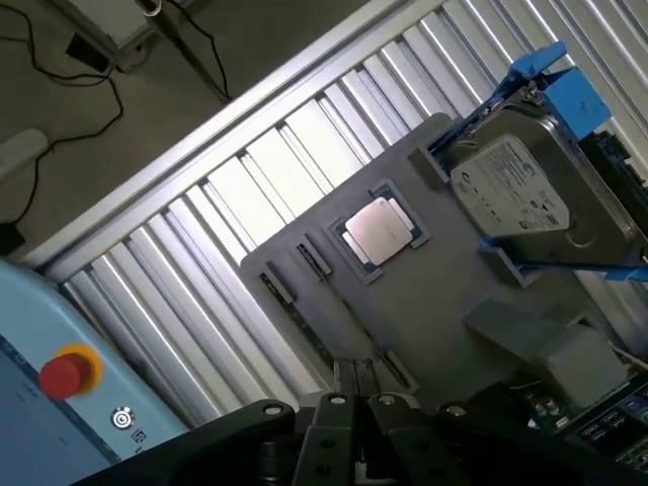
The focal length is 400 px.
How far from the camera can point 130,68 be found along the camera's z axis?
47.29 inches

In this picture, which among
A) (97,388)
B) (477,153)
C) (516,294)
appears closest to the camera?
(477,153)

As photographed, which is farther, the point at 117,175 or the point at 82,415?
the point at 117,175

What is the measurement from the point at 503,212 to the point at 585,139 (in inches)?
3.63

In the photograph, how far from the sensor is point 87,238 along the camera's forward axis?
0.337 m

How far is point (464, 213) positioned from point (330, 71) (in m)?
0.159

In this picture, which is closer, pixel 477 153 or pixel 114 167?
pixel 477 153

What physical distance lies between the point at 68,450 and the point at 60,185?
1163 millimetres

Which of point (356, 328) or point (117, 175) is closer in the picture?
point (356, 328)

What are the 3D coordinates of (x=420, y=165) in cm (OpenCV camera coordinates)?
(7.3, -6.2, 30.0)

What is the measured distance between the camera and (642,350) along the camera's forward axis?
1.071ft

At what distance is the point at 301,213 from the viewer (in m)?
0.327

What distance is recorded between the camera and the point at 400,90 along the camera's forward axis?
327 mm

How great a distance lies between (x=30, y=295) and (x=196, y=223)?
12.9cm

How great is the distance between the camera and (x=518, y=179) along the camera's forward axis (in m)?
0.218

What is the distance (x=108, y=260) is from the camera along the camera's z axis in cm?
33.3

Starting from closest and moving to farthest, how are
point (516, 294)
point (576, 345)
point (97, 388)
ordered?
point (576, 345) → point (97, 388) → point (516, 294)

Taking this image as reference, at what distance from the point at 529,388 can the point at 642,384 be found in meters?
0.111

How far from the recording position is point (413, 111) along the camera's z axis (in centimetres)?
32.6

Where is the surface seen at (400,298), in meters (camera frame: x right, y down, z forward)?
(0.062, 0.040, 0.319)

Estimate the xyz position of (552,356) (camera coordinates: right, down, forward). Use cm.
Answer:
(10.7, 5.1, 18.4)

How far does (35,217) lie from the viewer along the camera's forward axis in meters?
1.220

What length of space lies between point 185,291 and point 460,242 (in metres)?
0.228
